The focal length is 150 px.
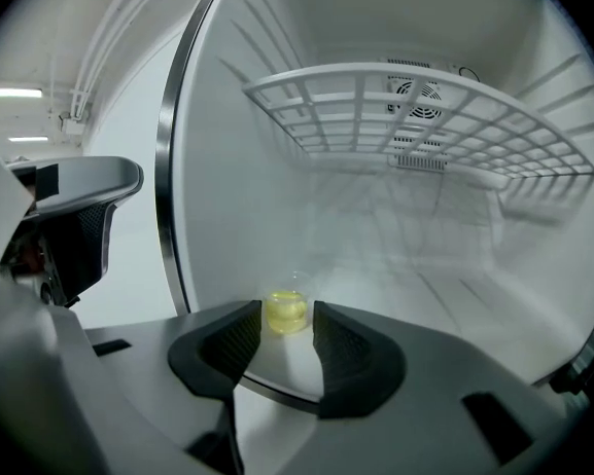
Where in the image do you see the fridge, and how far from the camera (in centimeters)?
[266,171], 11.2 centimeters

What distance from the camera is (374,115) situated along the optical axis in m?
0.097

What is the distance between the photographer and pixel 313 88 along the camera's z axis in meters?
0.195

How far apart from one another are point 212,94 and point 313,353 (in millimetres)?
160

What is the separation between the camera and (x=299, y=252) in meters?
0.210

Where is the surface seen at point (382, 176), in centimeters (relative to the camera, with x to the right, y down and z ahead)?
(12.8, -8.9, 20.5)

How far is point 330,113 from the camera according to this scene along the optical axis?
0.200 meters

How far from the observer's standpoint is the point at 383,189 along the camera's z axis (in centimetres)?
21.0

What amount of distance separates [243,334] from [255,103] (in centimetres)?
15.1

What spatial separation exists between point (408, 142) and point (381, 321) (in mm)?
180

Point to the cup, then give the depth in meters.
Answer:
(288, 312), 0.111 meters

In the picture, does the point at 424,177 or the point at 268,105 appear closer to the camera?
the point at 268,105

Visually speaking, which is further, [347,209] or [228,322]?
[347,209]

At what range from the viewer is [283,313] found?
0.113 metres

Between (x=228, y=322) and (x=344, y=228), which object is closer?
(x=228, y=322)

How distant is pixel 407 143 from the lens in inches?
5.37

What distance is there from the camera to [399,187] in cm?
20.2

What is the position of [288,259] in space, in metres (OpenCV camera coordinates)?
(-0.009, 0.026, 0.177)

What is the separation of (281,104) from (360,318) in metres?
0.147

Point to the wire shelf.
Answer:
[422,109]
